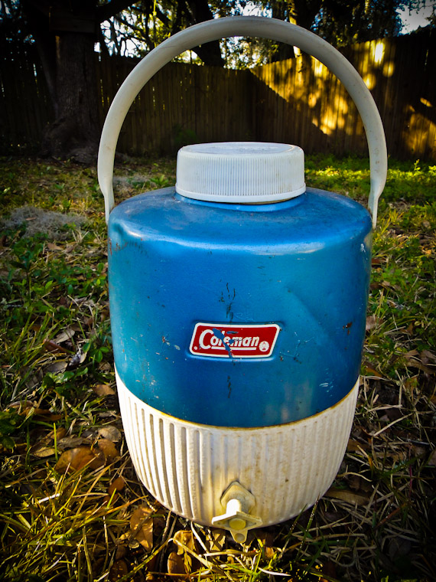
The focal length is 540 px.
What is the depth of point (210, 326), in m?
0.45
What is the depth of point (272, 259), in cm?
43.3
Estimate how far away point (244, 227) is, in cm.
45.0
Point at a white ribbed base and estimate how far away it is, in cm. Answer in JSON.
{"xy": [235, 457], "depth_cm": 48.5}
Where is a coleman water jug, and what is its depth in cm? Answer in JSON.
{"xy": [240, 308], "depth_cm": 44.1}
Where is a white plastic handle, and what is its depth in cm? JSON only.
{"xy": [247, 30], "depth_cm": 49.0}
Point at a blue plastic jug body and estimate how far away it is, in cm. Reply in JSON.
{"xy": [242, 294], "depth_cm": 43.9}
